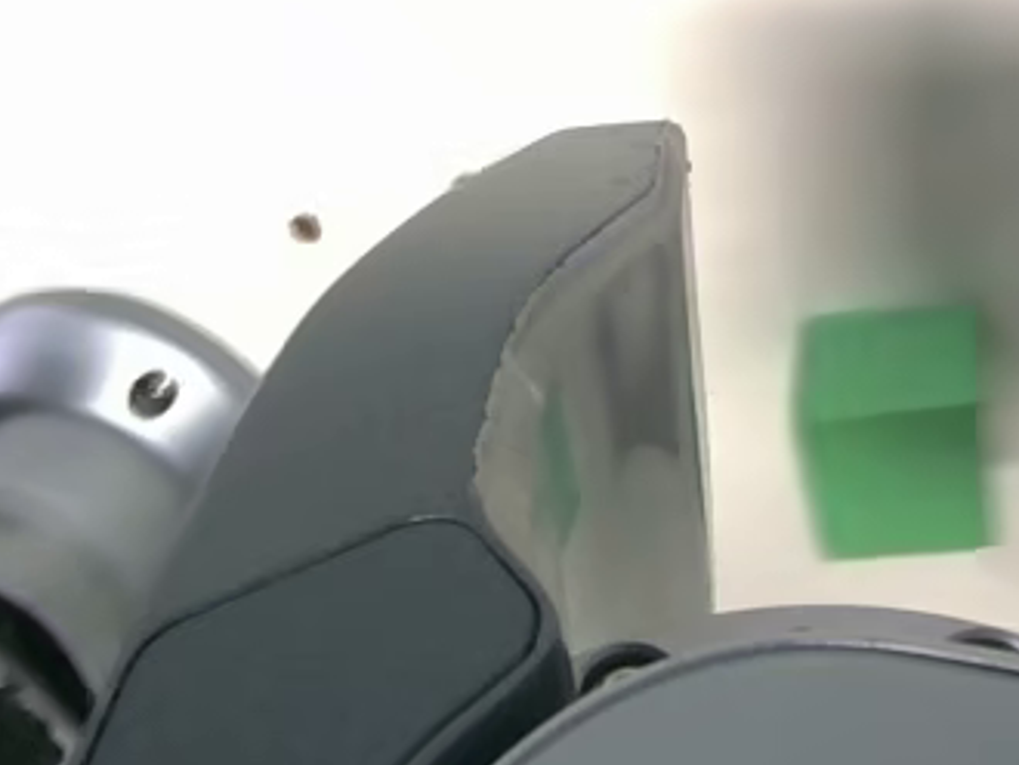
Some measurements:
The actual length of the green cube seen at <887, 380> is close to 5.3 cm.
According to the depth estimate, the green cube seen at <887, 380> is 25.6 cm from the camera.
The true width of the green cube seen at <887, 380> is 3.7 cm.
